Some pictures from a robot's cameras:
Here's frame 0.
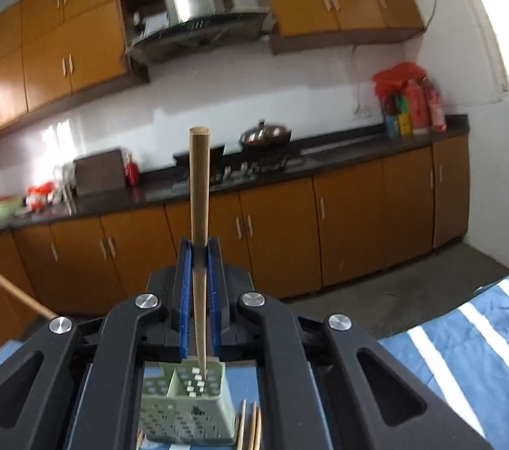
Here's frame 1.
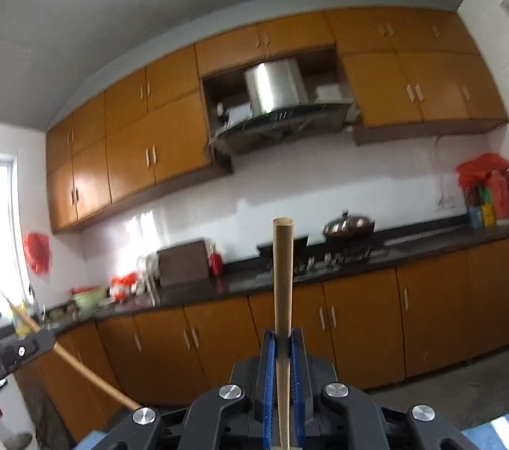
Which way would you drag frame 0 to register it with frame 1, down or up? Down
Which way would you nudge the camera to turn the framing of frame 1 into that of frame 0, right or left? Right
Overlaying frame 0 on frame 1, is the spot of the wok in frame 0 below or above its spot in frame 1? Above
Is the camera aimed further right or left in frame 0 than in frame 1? Right
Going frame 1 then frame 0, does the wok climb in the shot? Yes
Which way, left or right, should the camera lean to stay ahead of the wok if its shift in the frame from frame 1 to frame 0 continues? Left
